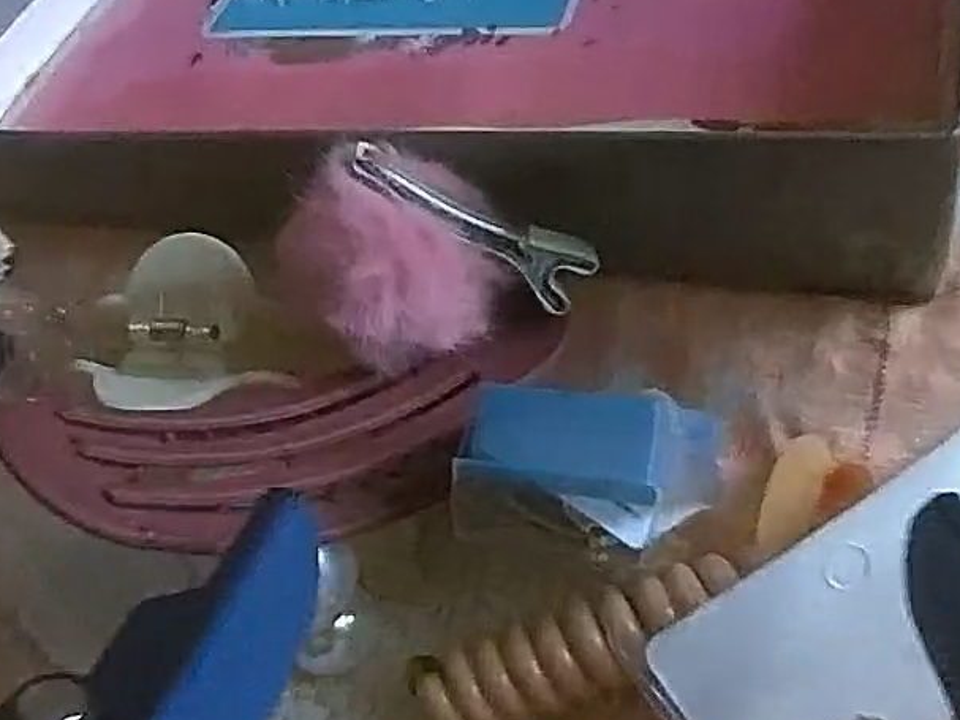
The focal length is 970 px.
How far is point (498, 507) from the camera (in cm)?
14.2
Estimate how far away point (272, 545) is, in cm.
9.8
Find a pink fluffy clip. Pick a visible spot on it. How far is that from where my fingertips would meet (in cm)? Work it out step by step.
Where the fingertips would meet: at (622, 528), depth ≈ 12.9 cm
Pink fluffy clip: at (388, 246), depth ≈ 15.4 cm
Forward = object depth - fingertip depth = 15.4 - 12.9 = 2.5 cm
Right of the fingertips ≈ -3.7 cm
Down from the fingertips ≈ -3.9 cm
Straight-line distance = √(forward² + right² + down²) = √(2.5² + (-3.7)² + (-3.9)²) = 5.9 cm
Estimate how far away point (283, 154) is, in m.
0.186
